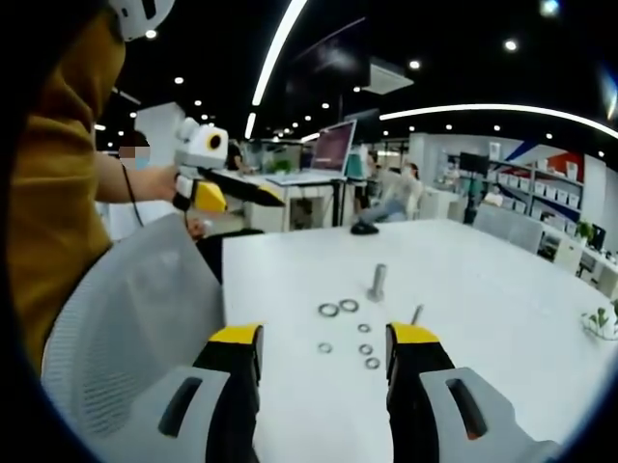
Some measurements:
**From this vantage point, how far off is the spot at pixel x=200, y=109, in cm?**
351.6 cm

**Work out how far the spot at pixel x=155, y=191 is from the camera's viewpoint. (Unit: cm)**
25.2 cm

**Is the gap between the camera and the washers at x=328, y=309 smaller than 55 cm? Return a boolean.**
true

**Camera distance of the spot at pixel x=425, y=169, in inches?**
160.4 in

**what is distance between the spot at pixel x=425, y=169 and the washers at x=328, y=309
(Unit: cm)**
480.7 cm

